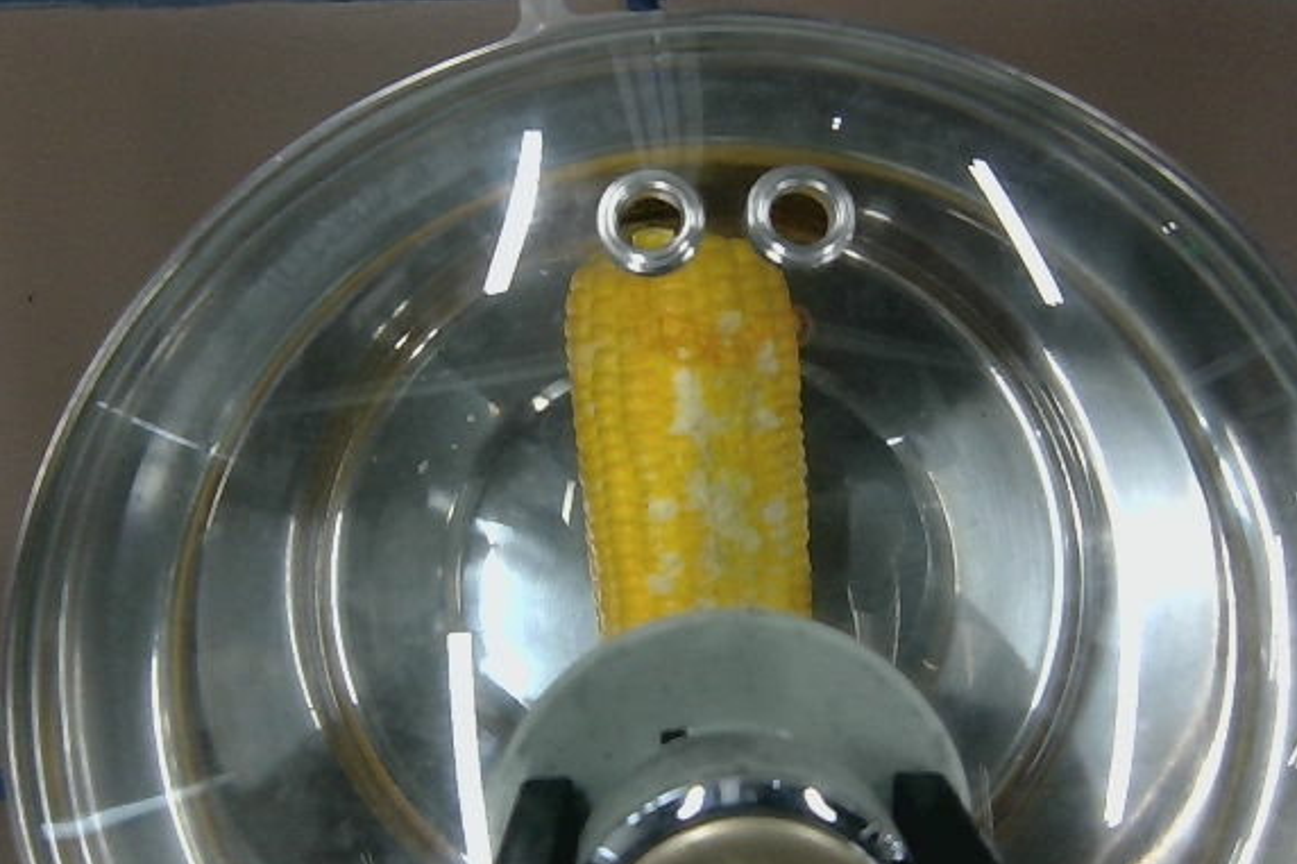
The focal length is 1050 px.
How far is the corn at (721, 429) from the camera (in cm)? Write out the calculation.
Actual span ≈ 4.9 cm
Edges: (579, 444), (802, 422)
Span in pixels = √((802 - 579)² + (444 - 422)²) = 224 px
Depth = focal length × actual span / span in pixels = 1050 × 4.9 / 224 = 23.0 cm
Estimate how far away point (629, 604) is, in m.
0.229
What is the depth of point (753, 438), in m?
0.222
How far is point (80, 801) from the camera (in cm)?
18.8
